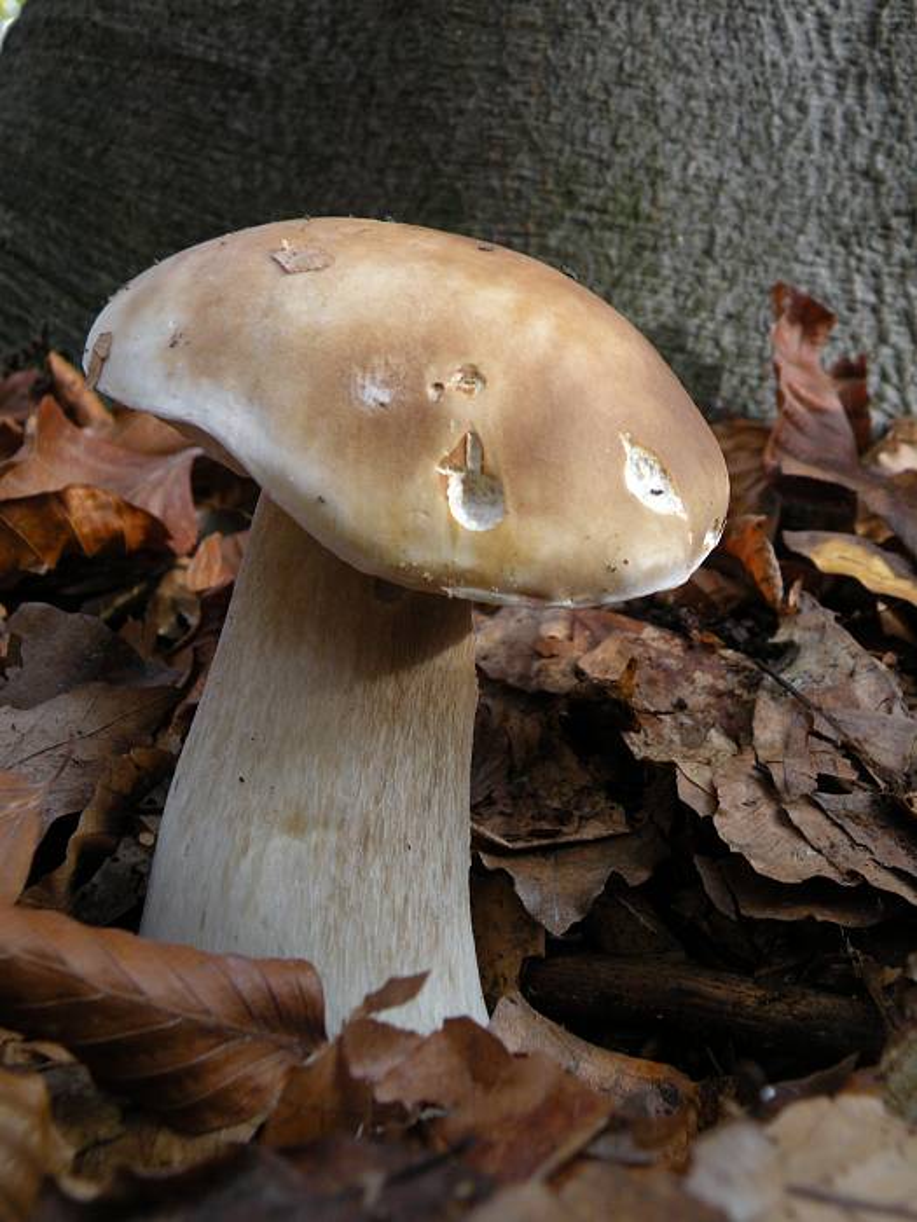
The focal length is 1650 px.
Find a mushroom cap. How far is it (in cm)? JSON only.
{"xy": [427, 407], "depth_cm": 27.0}
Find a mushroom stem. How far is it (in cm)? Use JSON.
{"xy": [330, 784], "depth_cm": 31.5}
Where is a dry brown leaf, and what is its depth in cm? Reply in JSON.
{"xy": [608, 1076], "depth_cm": 33.2}
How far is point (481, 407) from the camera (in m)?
0.272
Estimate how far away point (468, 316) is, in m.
0.278
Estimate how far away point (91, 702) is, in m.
0.380
